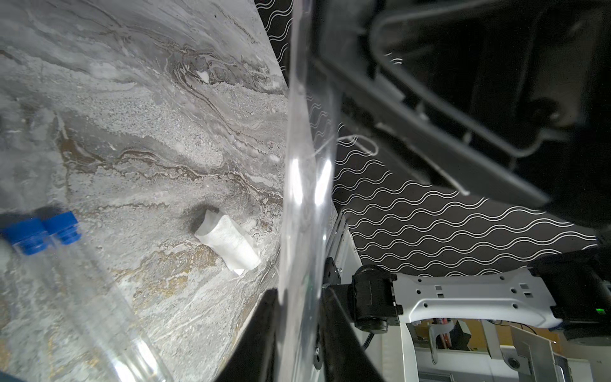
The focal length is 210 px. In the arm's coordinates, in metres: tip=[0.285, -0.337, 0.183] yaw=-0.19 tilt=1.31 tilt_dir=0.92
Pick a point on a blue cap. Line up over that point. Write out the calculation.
Blue cap: at (60, 226)
Where the gripper would land: (116, 315)
Gap right in the picture ≈ -0.059 m
Gap up in the picture ≈ 0.047 m
Picture right, in the arm's axes = (cos(yaw), sin(yaw)) = (cos(-0.19), sin(-0.19)) = (0.982, -0.189)
Picture up, in the arm's axes = (-sin(yaw), cos(yaw)) = (0.189, 0.982)
Move = gap right * picture right + gap up * picture up = -0.059 * (0.982, -0.189) + 0.047 * (0.189, 0.982) = (-0.049, 0.057) m
Target = tip + move = (0.285, -0.337) + (-0.049, 0.057) = (0.236, -0.280) m
Length of the move = sqrt((-0.049)^2 + 0.057^2) = 0.075 m
Lined up already (within 0.02 m)? 0.075 >= 0.02, so no
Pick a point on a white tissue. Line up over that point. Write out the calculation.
White tissue: at (219, 232)
Where the gripper would land: (116, 315)
Gap right in the picture ≈ 0.067 m
Gap up in the picture ≈ 0.082 m
Picture right, in the arm's axes = (cos(yaw), sin(yaw)) = (cos(-0.19), sin(-0.19)) = (0.982, -0.189)
Picture up, in the arm's axes = (-sin(yaw), cos(yaw)) = (0.189, 0.982)
Move = gap right * picture right + gap up * picture up = 0.067 * (0.982, -0.189) + 0.082 * (0.189, 0.982) = (0.081, 0.068) m
Target = tip + move = (0.285, -0.337) + (0.081, 0.068) = (0.366, -0.269) m
Length of the move = sqrt(0.081^2 + 0.068^2) = 0.106 m
Lined up already (within 0.02 m)? 0.106 >= 0.02, so no
